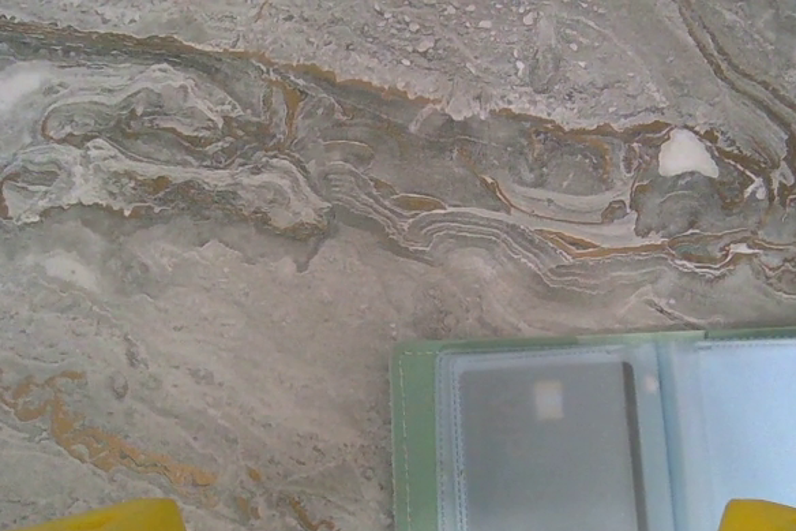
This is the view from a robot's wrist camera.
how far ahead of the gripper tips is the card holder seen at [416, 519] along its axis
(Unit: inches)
2.0

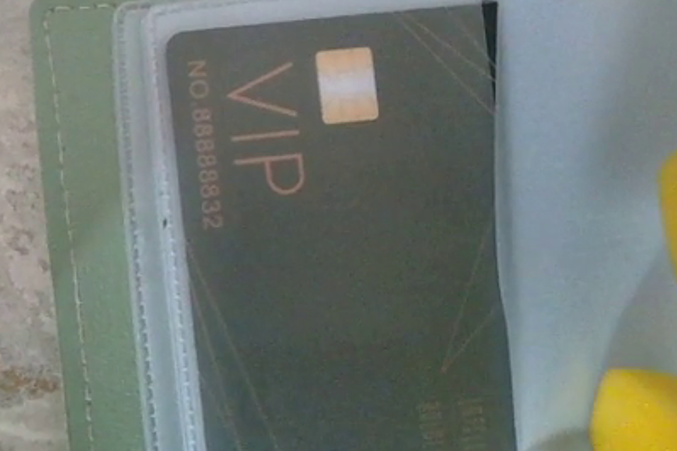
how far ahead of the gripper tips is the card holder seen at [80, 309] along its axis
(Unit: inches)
0.5

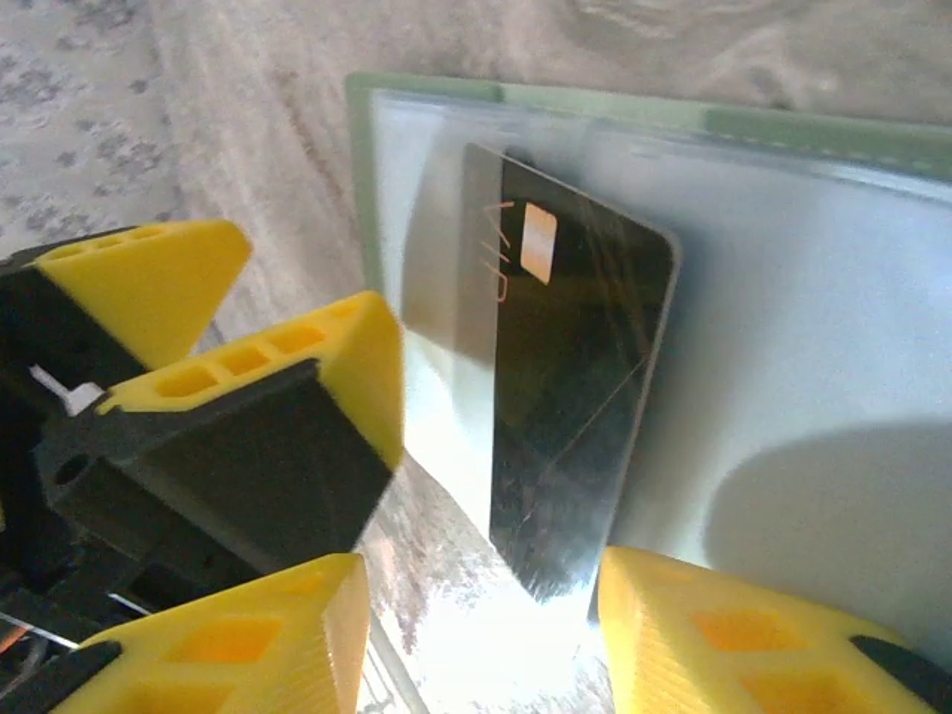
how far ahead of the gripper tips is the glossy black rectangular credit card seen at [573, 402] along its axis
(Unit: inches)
1.0

